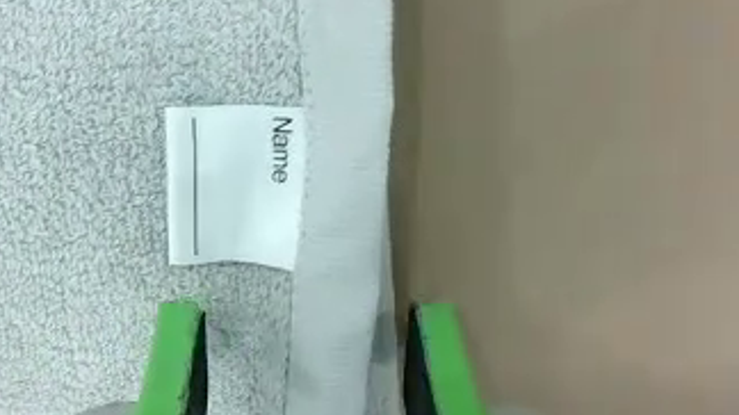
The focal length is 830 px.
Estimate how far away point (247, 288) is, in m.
0.164
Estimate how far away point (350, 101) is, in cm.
14.9
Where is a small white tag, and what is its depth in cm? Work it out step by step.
Location: (236, 158)
Opposite edges: (234, 106), (234, 261)
Span in pixels = 261 - 106 = 155 px
Physical span ≈ 3.1 cm
Depth = focal length · physical span / span in pixels = 830 · 3.1 / 155 = 16.6 cm
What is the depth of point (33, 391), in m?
0.180
